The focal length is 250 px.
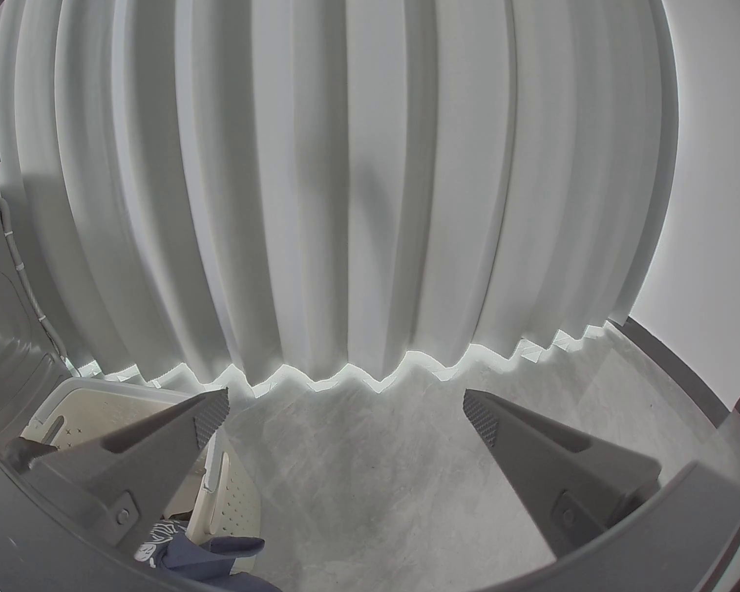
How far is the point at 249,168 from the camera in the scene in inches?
18.76

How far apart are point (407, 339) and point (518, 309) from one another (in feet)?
1.22

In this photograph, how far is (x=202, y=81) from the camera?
0.32m

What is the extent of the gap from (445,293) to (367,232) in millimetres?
298

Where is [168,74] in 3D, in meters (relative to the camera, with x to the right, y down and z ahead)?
(-0.431, -0.474, 0.317)

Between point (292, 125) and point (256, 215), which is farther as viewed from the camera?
point (256, 215)

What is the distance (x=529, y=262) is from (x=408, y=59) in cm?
62.1

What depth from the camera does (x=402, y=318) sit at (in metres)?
0.73

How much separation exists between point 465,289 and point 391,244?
26.9 cm

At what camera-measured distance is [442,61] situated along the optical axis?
0.43 meters

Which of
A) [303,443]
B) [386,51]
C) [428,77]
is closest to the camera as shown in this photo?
[386,51]

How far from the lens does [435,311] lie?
763 millimetres

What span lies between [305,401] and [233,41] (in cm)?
94.5

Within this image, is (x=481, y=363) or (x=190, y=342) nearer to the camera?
(x=190, y=342)

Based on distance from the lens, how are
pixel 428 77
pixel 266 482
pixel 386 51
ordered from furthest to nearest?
1. pixel 266 482
2. pixel 428 77
3. pixel 386 51

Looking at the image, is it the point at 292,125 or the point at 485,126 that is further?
the point at 485,126

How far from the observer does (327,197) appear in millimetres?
523

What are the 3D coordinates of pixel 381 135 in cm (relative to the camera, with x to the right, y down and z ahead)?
(3.1, -32.6, 45.9)

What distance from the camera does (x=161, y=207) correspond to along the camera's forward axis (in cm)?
44.4

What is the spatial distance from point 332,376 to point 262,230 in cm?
50.5

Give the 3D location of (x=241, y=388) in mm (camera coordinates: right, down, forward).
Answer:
(-408, 312, 748)

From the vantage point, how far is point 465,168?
539 millimetres

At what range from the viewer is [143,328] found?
613 mm
